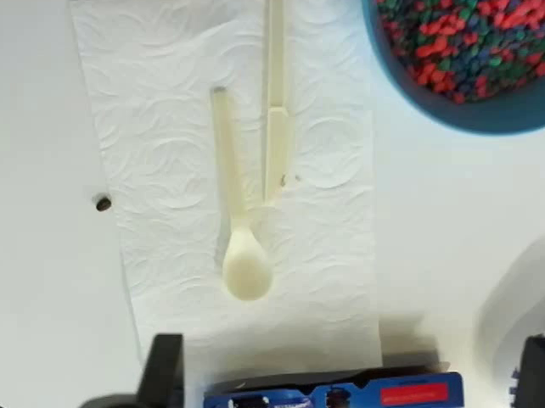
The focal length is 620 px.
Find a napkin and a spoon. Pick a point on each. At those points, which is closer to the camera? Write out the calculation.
Napkin: pixel (172, 41), depth ~ 38.3 cm
Spoon: pixel (248, 266), depth ~ 45.0 cm
Compare the depths: 38.3 < 45.0
Closer to the camera: napkin
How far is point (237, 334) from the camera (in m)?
0.475
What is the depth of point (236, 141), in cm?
41.3
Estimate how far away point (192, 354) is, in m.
0.480
